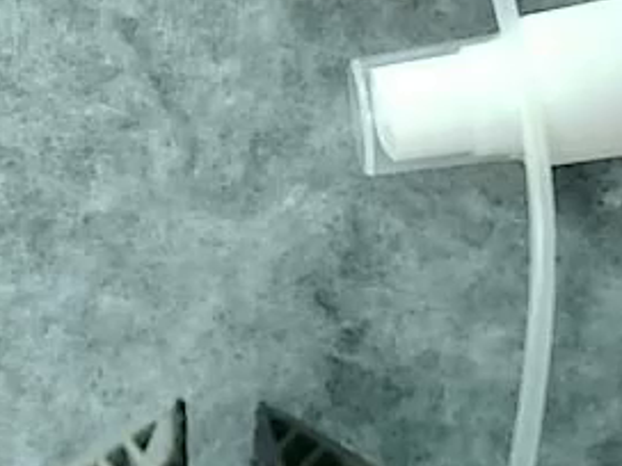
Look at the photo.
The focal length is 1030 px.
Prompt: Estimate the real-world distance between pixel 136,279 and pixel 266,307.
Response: 21 mm

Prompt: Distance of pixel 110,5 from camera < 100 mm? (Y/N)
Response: N

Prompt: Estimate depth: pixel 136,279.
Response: 161 mm

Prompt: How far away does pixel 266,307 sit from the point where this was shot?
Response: 159 mm

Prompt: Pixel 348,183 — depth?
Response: 163 mm

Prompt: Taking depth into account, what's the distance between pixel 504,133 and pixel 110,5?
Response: 70 mm

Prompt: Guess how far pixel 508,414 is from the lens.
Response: 152 mm

